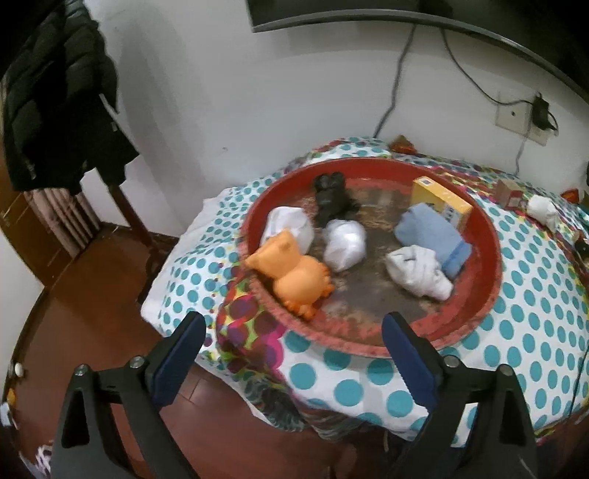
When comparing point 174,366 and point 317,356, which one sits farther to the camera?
point 317,356

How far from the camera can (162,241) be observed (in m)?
1.247

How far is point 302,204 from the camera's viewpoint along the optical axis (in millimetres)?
343

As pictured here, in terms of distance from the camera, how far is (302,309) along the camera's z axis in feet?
0.656

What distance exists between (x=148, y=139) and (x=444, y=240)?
3.301 feet

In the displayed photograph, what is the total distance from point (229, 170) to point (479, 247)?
0.705 metres

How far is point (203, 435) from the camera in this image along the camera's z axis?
1.892ft

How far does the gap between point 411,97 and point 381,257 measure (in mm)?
378

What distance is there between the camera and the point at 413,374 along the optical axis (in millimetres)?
70

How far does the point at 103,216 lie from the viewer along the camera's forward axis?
165.3 centimetres

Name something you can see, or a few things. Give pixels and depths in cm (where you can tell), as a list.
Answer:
- blue cloth (430,235): 21.9 cm
- orange toy (291,272): 19.7 cm
- yellow box (442,201): 23.3 cm
- red tray (491,235)

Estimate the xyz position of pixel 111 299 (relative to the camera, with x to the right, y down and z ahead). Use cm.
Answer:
(-117.1, 31.9, 108.9)

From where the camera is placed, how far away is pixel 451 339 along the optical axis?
0.445 feet

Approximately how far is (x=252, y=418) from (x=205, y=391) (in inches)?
8.56

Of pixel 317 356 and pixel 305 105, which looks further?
pixel 305 105

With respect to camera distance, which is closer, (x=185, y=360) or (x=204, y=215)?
(x=185, y=360)

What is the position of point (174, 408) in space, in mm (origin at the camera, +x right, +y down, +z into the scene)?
(-476, 632, 651)

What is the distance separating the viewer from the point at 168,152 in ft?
2.386
